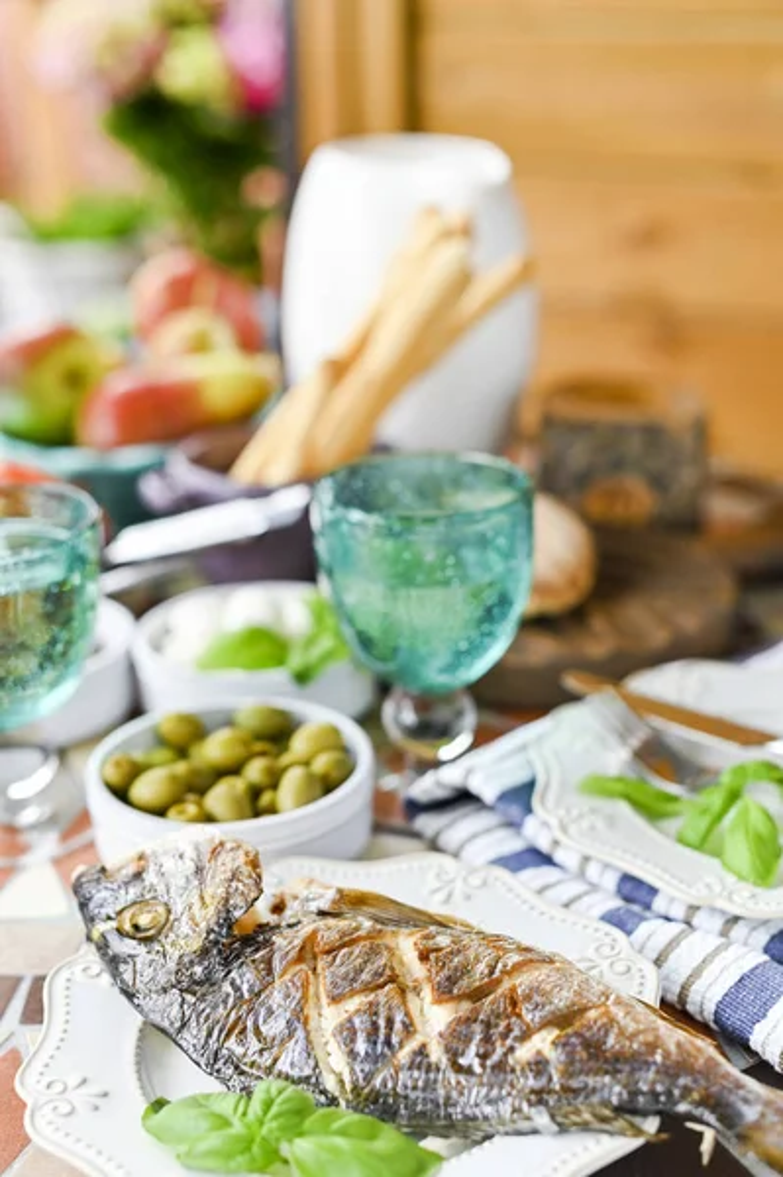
Of the bundle of breadsticks at column 381, row 354 and the white ceramic bowl at column 265, row 834, which is a longer way from the camera?
Answer:
The bundle of breadsticks.
Please compute the straight-line distance between the white ceramic bowl at column 265, row 834 and the clear glass at column 426, row 579. In metres, please.
Answer:
Approximately 0.140 m.
How far is the bowl of green olives at column 236, row 779 from me, looking through this camera (metres)?
Answer:
Approximately 0.972 m.
Can you tell how far the basil sprig at column 279, row 1134 is from the camera (metres)?
Answer:
Approximately 0.787 m.
Work out how far the white ceramic pitcher at column 356, row 263 is from the camera's viewpoint. In metres, please.
Answer:
Approximately 1.315 m.
